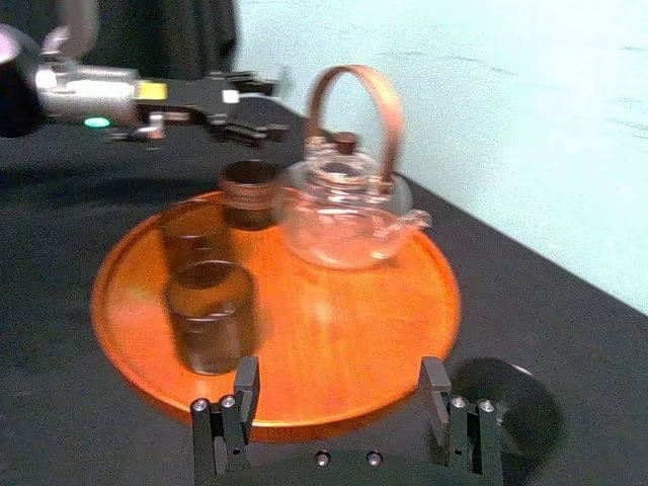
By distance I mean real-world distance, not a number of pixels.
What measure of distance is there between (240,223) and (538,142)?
0.34m

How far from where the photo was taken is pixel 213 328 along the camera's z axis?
0.26 meters

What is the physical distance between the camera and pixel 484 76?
0.47m

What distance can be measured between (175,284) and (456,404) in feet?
0.70

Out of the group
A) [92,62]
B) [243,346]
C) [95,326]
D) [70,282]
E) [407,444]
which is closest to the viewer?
[407,444]

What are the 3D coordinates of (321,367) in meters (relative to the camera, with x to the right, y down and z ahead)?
(-0.004, 0.092, 0.310)

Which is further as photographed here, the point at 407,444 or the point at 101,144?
the point at 101,144

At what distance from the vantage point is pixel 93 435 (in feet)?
0.83

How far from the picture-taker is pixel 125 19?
2.960ft

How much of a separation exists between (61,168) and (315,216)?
1.344 feet

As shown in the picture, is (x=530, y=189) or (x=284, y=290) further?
(x=530, y=189)

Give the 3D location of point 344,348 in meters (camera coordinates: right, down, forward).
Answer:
(0.015, 0.082, 0.327)

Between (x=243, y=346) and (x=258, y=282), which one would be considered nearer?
(x=243, y=346)

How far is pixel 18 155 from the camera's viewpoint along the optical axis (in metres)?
0.58

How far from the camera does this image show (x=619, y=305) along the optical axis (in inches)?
15.82

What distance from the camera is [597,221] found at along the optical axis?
411mm

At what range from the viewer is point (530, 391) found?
0.26 m

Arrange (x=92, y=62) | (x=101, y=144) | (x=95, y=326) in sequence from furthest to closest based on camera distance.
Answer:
(x=92, y=62)
(x=101, y=144)
(x=95, y=326)

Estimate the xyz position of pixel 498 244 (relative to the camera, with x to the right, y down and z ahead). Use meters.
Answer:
(0.208, -0.006, 0.480)

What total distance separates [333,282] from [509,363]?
0.18 m

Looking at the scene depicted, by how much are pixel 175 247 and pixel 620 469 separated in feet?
1.21

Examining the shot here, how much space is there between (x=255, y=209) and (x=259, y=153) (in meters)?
0.25

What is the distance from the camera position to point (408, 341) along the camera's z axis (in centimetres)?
33.8
